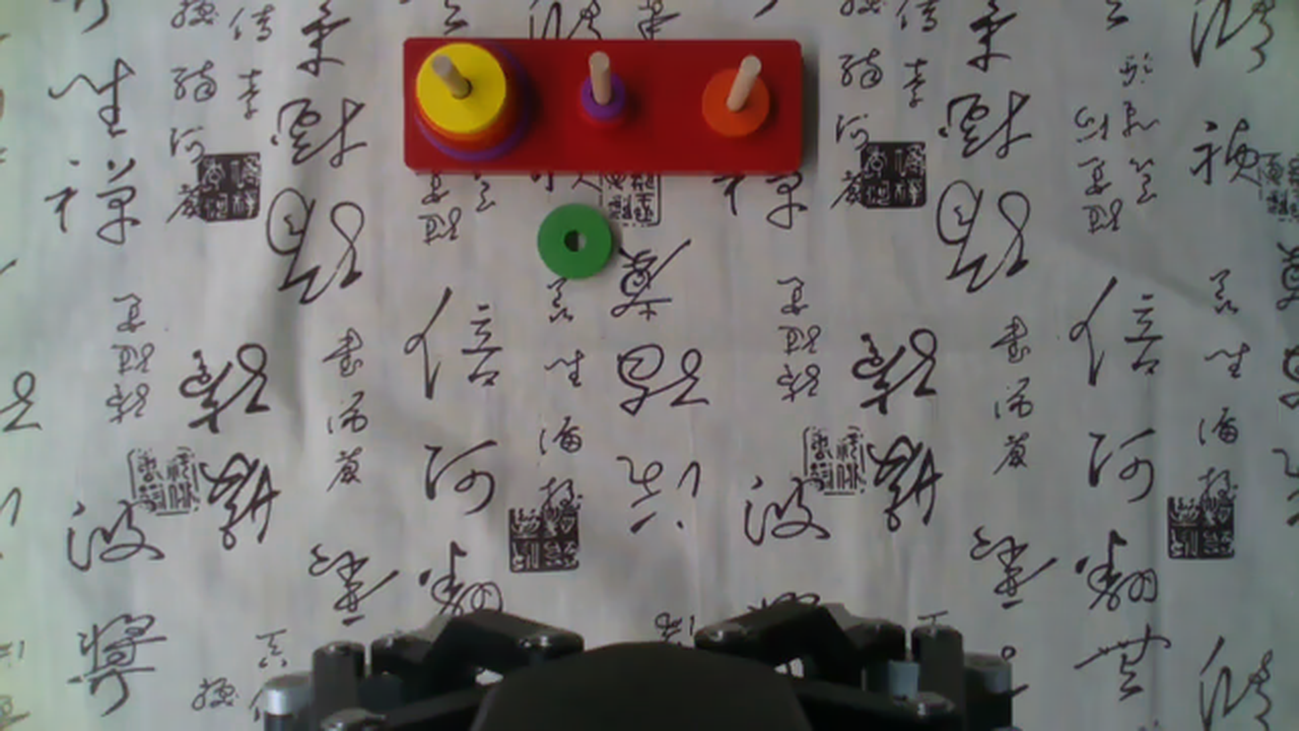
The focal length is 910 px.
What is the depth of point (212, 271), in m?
0.42
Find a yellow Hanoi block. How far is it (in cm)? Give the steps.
Pixel: (467, 114)
Edge pixels: (431, 121), (494, 58)
Apparent span = √((494 − 431)² + (121 − 58)²) = 89 px
True span ≈ 3.8 cm
Depth = focal length × true span ÷ apparent span = 910 × 3.8 ÷ 89 = 38.9 cm
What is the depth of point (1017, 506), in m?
0.42
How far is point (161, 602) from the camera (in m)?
0.42
